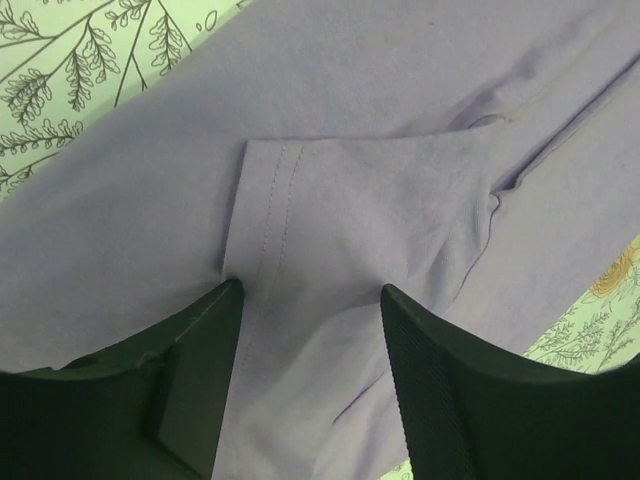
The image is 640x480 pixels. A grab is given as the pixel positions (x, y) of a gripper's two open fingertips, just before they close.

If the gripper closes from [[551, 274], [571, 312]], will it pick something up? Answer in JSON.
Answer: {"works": true}

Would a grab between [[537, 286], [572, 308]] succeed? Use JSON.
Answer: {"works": true}

